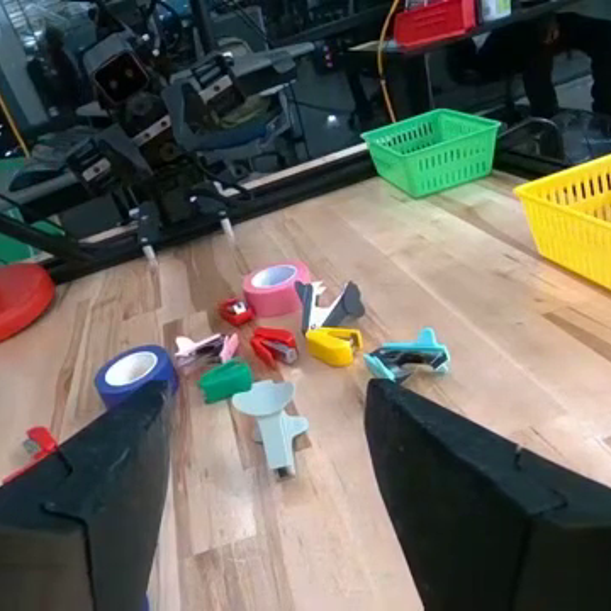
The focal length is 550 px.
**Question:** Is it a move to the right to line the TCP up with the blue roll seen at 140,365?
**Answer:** No

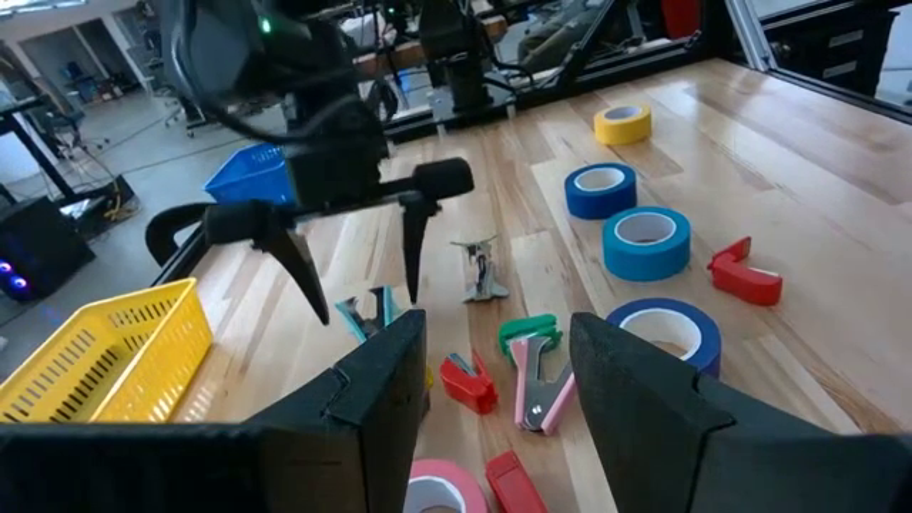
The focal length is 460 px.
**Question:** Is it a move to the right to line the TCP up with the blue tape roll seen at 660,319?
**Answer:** Yes

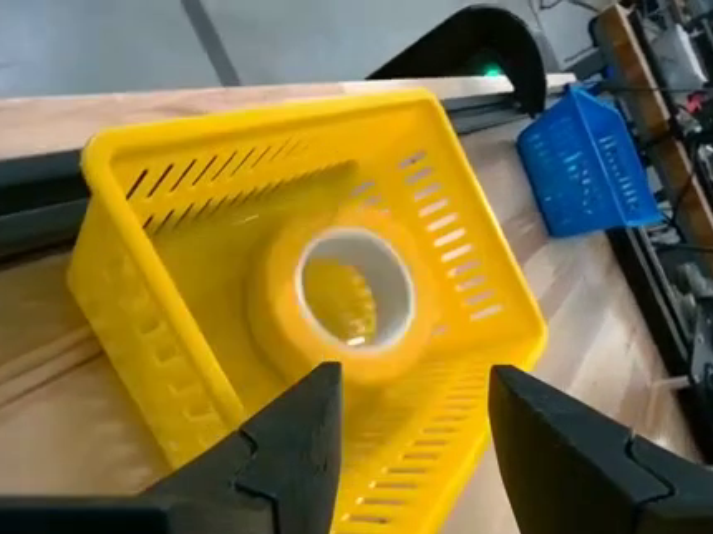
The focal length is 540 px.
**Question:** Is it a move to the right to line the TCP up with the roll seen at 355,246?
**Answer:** No

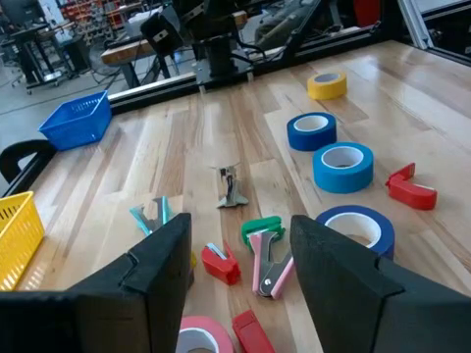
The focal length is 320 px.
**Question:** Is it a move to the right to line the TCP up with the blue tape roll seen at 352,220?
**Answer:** Yes

